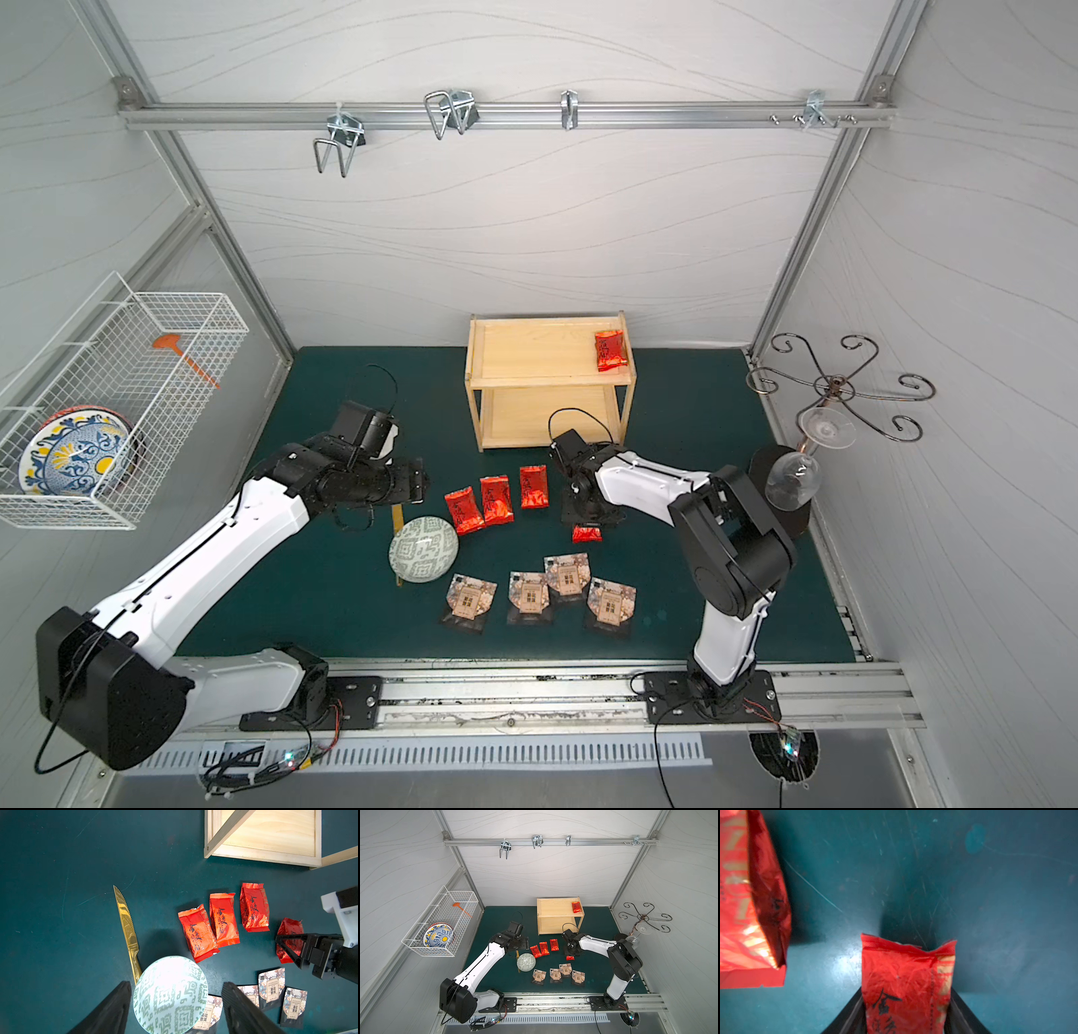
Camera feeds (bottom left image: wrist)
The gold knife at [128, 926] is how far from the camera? 0.231 m
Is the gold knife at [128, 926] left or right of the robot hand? left
